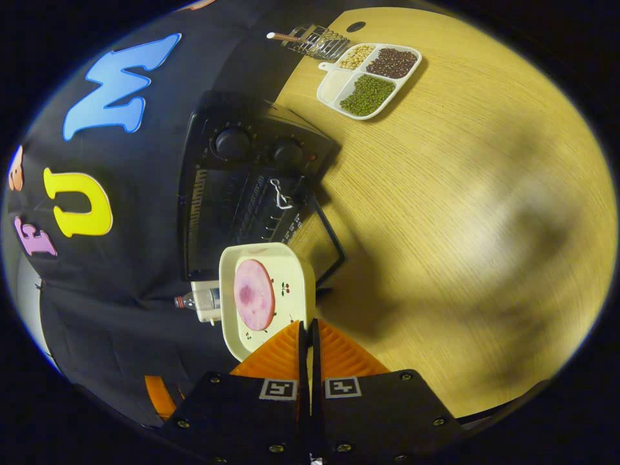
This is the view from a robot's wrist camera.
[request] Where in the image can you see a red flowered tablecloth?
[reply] red flowered tablecloth not visible
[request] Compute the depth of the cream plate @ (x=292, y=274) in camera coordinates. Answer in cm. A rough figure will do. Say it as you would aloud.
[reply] fifteen centimetres
